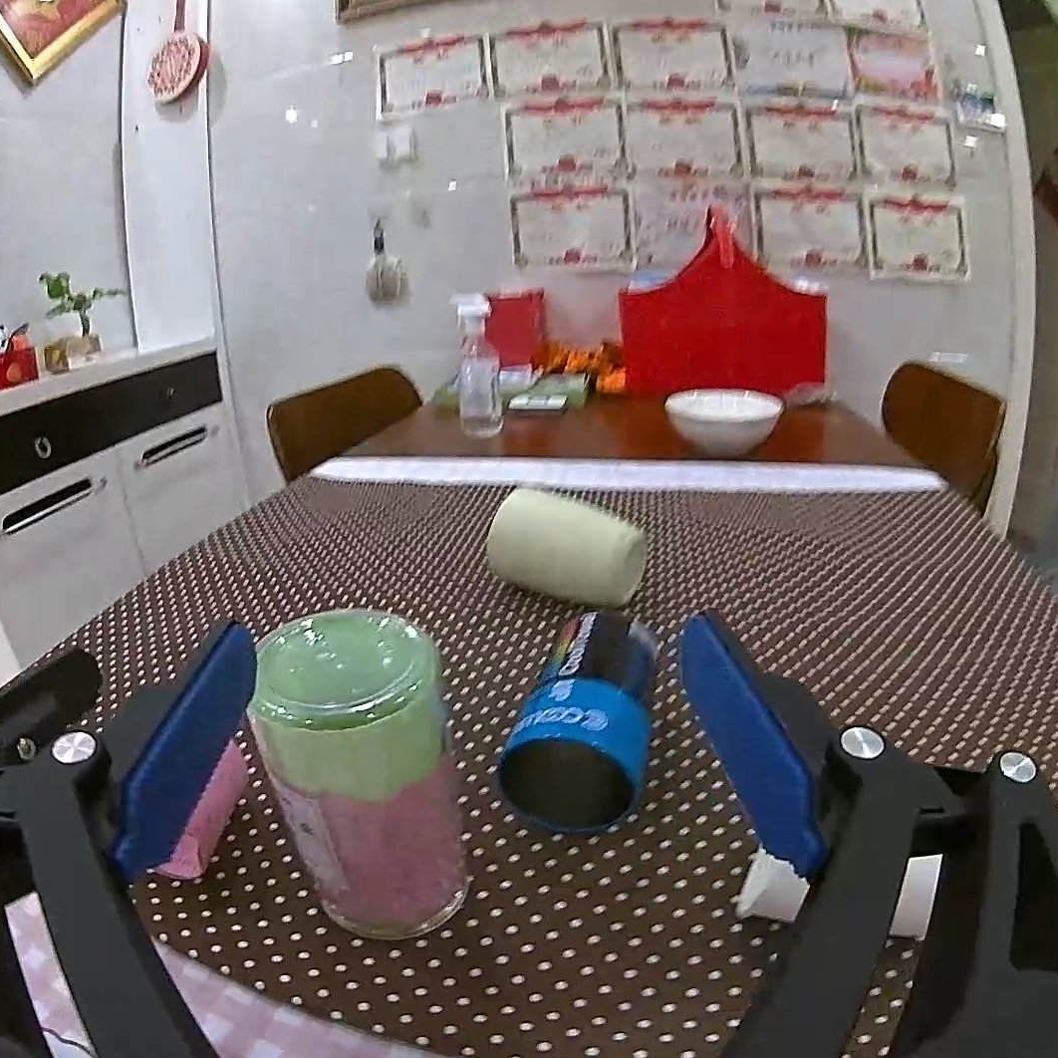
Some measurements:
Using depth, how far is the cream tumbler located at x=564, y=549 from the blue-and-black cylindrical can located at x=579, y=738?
around 20.9 centimetres
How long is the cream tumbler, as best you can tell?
around 12.1 centimetres
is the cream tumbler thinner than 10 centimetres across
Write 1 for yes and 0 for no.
1
